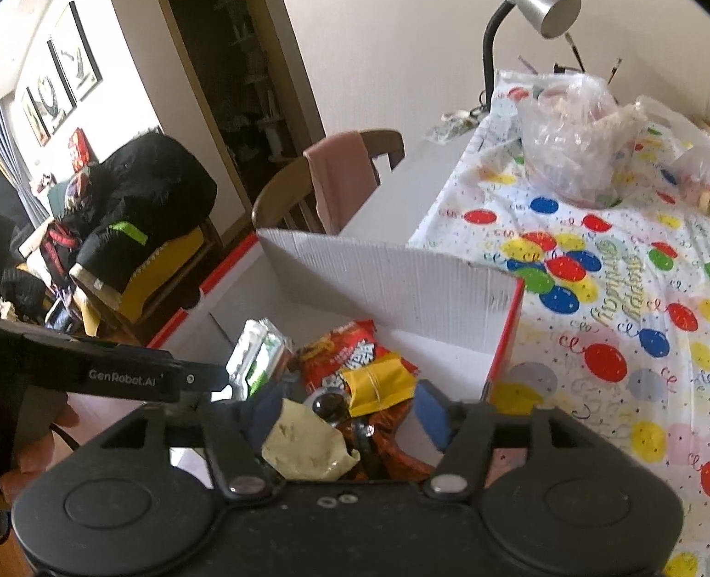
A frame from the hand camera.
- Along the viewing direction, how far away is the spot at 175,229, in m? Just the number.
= 1.548
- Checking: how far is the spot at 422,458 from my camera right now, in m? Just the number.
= 0.252
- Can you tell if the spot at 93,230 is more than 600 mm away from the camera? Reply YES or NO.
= YES
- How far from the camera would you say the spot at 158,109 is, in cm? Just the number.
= 142.5
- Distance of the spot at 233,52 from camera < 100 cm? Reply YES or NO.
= NO
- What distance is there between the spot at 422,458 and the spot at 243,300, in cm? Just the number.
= 24.3
